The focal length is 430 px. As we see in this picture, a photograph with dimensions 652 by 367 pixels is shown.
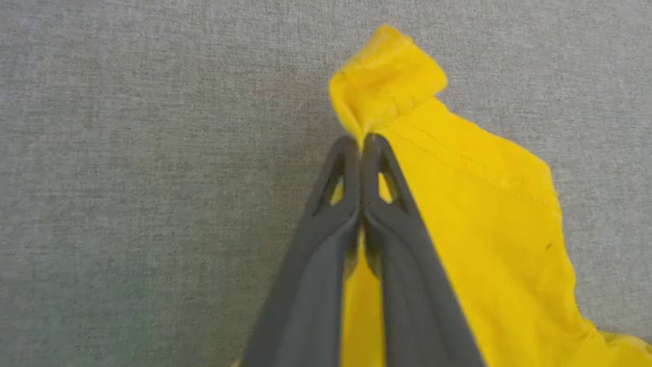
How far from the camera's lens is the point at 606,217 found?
0.578 feet

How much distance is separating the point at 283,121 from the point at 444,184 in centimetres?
6.4

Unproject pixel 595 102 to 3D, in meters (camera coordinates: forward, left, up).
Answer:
(0.181, -0.119, 0.035)

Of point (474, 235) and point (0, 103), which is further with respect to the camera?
point (474, 235)

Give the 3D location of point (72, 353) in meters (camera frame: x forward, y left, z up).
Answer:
(0.127, 0.070, -0.046)

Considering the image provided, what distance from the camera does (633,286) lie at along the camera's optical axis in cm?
17.7

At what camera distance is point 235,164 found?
0.459ft

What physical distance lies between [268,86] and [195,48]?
0.088ft

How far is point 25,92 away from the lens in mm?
126

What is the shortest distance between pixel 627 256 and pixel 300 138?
146mm

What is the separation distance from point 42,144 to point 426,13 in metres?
0.14

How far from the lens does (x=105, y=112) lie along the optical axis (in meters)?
0.13

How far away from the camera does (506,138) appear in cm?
16.6

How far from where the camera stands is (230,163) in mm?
140

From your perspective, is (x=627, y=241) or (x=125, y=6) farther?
(x=627, y=241)

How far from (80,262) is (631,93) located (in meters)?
0.23

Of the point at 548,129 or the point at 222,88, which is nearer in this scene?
the point at 222,88

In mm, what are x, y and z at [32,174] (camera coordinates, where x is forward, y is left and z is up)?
(126, 84, 3)

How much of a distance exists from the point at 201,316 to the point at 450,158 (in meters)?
0.10

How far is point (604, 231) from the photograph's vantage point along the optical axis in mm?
175

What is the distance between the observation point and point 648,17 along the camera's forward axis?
199 mm
